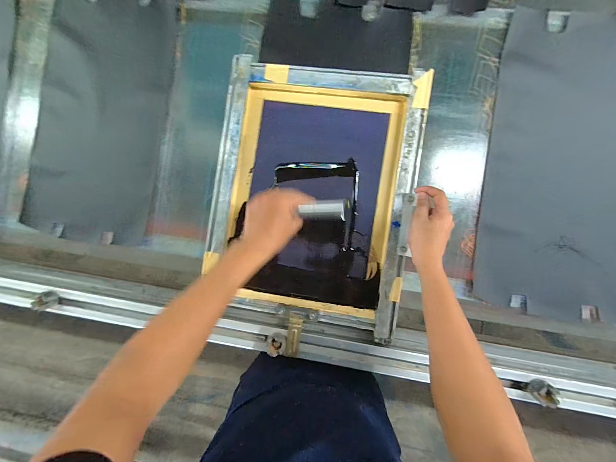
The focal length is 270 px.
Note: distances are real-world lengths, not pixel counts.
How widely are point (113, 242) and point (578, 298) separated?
0.97 meters

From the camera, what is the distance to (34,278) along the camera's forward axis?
625 mm

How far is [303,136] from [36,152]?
62.8cm

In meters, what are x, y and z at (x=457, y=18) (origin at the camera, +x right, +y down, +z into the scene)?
(0.307, -0.436, 0.546)

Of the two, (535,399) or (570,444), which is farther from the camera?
(570,444)

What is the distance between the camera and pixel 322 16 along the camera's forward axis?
1.864ft

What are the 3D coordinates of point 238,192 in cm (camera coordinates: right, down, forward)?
(-14.8, -8.2, 57.0)

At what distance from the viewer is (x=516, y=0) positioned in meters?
0.54

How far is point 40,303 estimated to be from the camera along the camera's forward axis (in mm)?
577

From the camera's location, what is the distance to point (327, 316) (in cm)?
53.2

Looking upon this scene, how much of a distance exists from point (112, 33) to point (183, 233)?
0.48m

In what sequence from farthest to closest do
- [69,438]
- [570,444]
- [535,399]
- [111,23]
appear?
[570,444] → [111,23] → [535,399] → [69,438]

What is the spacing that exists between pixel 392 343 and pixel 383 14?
68.5 cm

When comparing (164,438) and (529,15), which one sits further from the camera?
(164,438)

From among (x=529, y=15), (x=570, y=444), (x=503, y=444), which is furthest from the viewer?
(x=570, y=444)

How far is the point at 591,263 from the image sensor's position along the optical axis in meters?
0.51

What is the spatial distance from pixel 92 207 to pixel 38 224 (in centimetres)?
14.8

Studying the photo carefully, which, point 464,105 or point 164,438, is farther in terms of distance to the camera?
point 164,438

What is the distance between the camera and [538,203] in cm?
51.6

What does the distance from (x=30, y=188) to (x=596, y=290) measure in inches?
48.02

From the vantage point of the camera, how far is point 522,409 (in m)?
1.38

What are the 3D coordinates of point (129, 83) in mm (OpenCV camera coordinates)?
(-399, -330, 597)

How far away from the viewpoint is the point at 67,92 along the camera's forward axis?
2.009 feet
